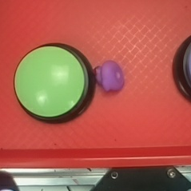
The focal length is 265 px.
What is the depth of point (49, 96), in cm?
25.7
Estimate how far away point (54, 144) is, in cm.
29.0
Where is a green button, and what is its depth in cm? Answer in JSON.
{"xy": [54, 83], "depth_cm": 25.7}
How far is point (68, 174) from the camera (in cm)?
28.9
